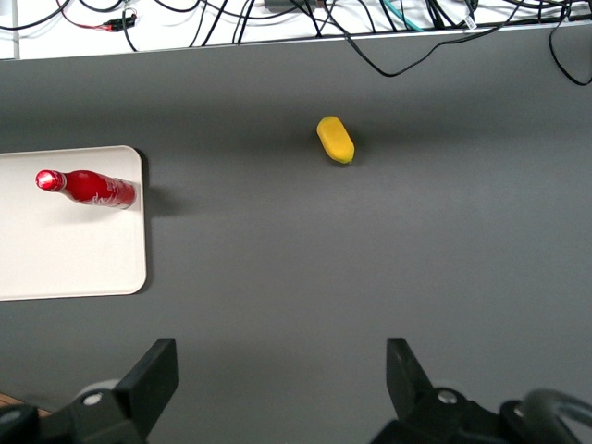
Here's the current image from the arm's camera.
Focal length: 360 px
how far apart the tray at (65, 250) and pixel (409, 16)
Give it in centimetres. 75.7
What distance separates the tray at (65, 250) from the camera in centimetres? 64.2
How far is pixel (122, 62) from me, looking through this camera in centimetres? 65.3
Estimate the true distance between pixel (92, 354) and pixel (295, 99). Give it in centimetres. 58.7
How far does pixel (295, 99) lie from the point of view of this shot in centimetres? 64.1
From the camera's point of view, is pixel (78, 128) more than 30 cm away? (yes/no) yes
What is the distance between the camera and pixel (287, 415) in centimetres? 62.0
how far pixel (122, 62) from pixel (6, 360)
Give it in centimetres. 58.2
